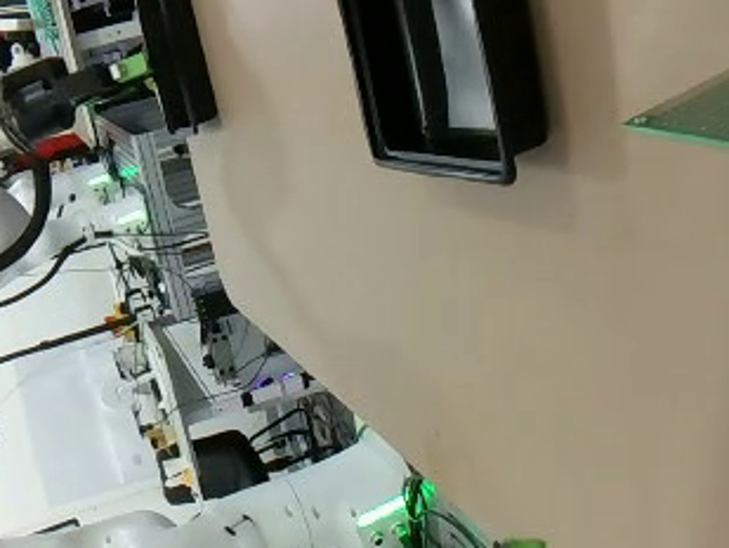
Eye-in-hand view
1. Does the camera see pixel x=609, y=218 from a shorter distance than pixel x=237, y=539? Answer yes or no.
Yes.
2. What is the direct line distance between pixel x=489, y=24 and pixel x=716, y=249 in inches? Number only.
5.0
3. How much distance separates the camera from pixel x=716, y=249 in inches? Number only.
11.2
4. With pixel x=718, y=324 as zero, what's the depth of pixel x=312, y=346 in inches? Number only.
19.5
5. Next, the distance between pixel x=237, y=539 and pixel x=312, y=346. (in inches) Number only.
11.9
